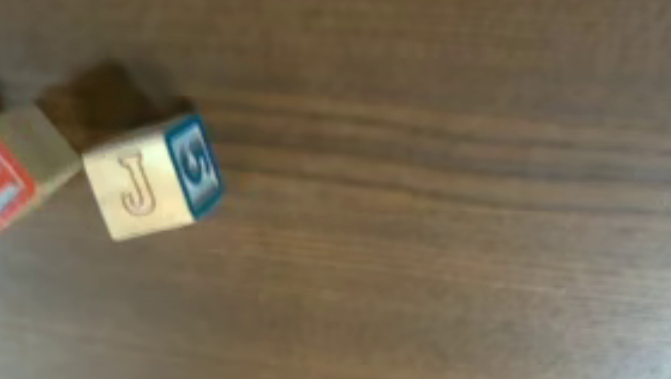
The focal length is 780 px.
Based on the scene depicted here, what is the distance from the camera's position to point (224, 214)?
0.883ft

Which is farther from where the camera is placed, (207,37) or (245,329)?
(245,329)

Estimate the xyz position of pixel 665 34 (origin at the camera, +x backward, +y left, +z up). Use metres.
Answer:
(-0.224, -0.090, 0.043)

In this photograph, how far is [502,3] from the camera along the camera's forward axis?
230mm

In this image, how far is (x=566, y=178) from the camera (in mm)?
242

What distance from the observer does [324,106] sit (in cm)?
24.9

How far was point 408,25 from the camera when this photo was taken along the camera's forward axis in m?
0.24

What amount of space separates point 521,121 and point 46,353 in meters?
0.20

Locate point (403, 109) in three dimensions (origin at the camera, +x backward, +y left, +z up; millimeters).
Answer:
(-245, -21, 25)

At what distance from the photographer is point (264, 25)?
0.24 m

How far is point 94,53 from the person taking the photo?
25.9 cm

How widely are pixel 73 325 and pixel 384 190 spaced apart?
0.14 metres

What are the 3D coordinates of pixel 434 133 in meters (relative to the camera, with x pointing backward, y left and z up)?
(-0.246, -0.030, 0.018)

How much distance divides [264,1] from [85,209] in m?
0.10

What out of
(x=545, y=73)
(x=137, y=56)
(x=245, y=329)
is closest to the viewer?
(x=545, y=73)

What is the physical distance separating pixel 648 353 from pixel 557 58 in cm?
9.8

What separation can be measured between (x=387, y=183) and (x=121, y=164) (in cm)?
8.5

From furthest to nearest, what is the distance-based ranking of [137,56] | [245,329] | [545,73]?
1. [245,329]
2. [137,56]
3. [545,73]

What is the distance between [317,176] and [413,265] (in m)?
0.04

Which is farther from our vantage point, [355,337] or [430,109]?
[355,337]

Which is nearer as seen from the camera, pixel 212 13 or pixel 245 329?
pixel 212 13

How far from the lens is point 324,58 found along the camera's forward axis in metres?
0.24

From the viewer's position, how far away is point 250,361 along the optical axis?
28.6 cm
